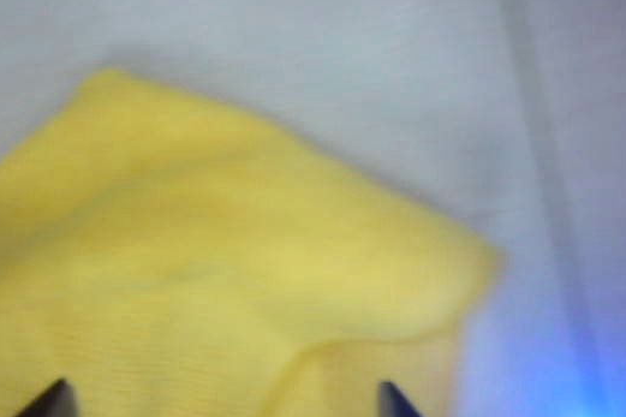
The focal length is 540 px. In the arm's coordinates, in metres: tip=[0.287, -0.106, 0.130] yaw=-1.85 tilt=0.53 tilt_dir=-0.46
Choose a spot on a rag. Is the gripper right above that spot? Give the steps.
Rag: at (218, 254)
Going straight down, the gripper lands at: (218, 279)
Error right in the picture ≈ -0.001 m
Error up in the picture ≈ 0.009 m
Picture right, in the arm's axes = (cos(yaw), sin(yaw)) = (cos(-1.85), sin(-1.85)) = (-0.276, -0.961)
Picture up, in the arm's axes = (-sin(yaw), cos(yaw)) = (0.961, -0.276)
Move = error right × picture right + error up × picture up = -0.001 × (-0.276, -0.961) + 0.009 × (0.961, -0.276) = (0.009, -0.002) m
Target = tip + move = (0.287, -0.106) + (0.009, -0.002) = (0.296, -0.108) m
Length of the move = √(0.009² + (-0.002)²) = 0.009 m
Lined up (within 0.02 m)? 0.009 < 0.02, so yes
